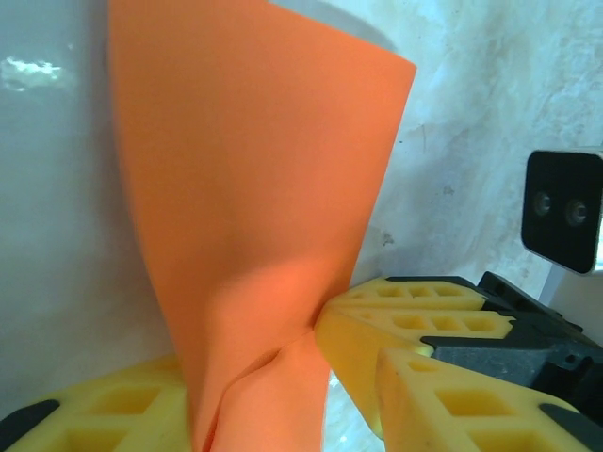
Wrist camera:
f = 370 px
Question: Which is farther out, pixel [333, 169] or pixel [140, 218]? Answer in a sentence.
Answer: Pixel [333, 169] sits farther back.

Question: How much deeper does pixel [458, 61] sit in the image than pixel [355, 75]? Tell me briefly.
Answer: Looks like 4.9 cm.

Question: the depth at pixel [371, 83]? Tell me briefly.
Answer: Somewhere near 11.0 cm.

